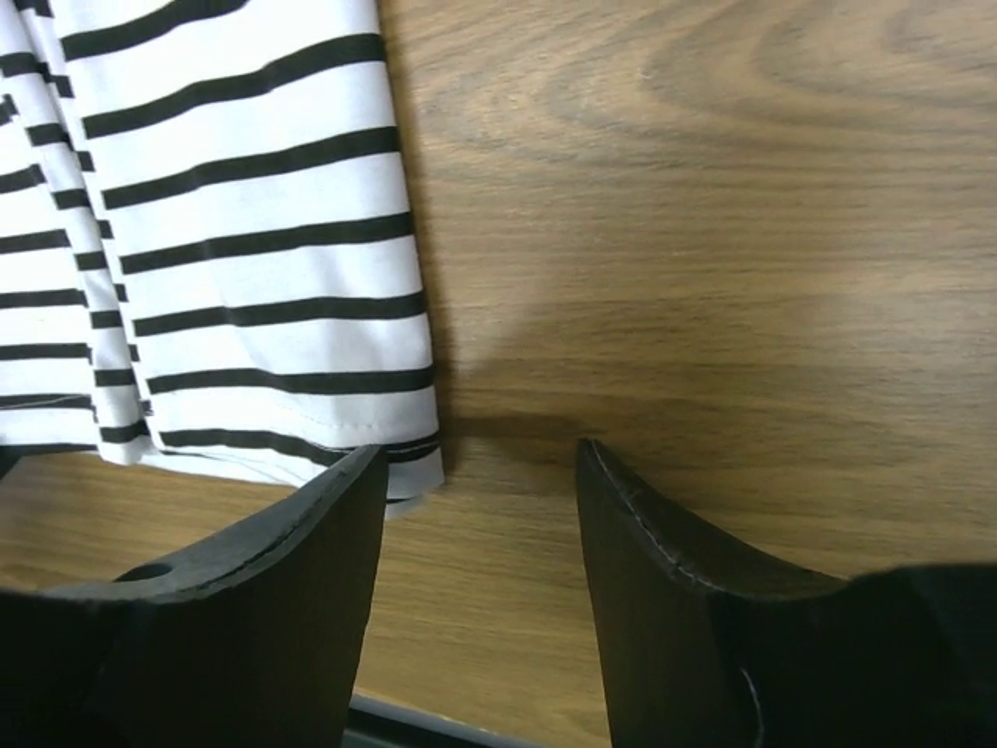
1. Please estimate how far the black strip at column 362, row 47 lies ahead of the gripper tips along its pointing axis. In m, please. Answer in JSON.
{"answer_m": 0.060}
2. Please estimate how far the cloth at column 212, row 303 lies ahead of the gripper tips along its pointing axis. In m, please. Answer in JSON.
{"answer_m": 0.048}
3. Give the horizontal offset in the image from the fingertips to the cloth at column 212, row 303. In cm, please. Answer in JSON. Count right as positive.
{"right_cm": -7.7}
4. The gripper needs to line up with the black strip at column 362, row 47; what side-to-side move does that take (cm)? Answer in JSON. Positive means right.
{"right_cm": -2.5}
